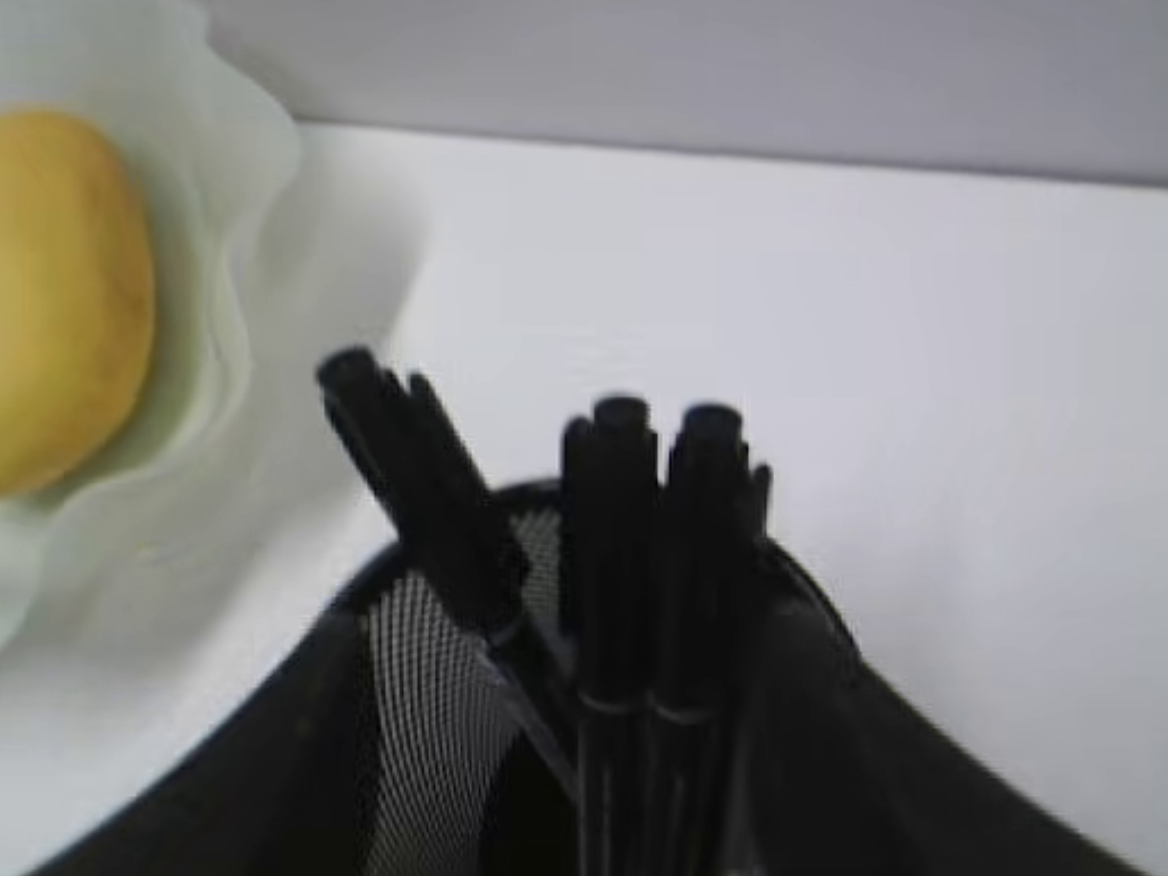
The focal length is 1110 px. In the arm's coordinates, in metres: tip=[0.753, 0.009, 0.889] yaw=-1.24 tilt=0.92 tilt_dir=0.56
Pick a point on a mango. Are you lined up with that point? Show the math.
Mango: at (23, 300)
Where the gripper would land if lowered straight down: (619, 747)
Offset right in the image ~ -0.160 m
Offset up in the image ~ 0.132 m
Image right, in the arm's axes = (cos(yaw), sin(yaw)) = (cos(-1.24), sin(-1.24)) = (0.325, -0.946)
Image up, in the arm's axes = (-sin(yaw), cos(yaw)) = (0.946, 0.325)
Move = offset right * image right + offset up * image up = -0.160 * (0.325, -0.946) + 0.132 * (0.946, 0.325) = (0.073, 0.194) m
Goal = tip + move = (0.753, 0.009) + (0.073, 0.194) = (0.826, 0.203) m
Length of the move = sqrt(0.073**2 + 0.194**2) = 0.207 m
Lined up (within 0.02 m)? 0.207 >= 0.02, so no
